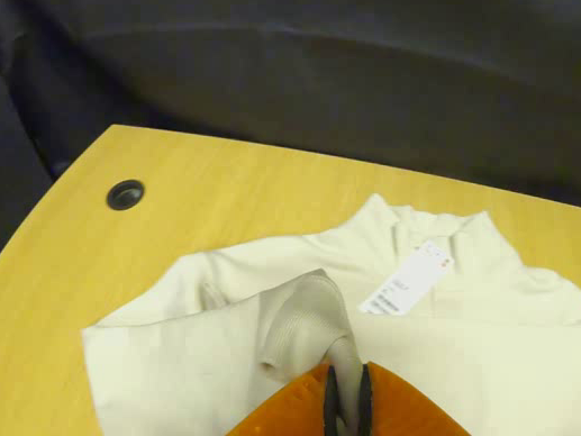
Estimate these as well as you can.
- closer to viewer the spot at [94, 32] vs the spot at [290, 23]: the spot at [290, 23]
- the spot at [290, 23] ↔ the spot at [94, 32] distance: 295 mm
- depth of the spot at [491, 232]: 359 mm
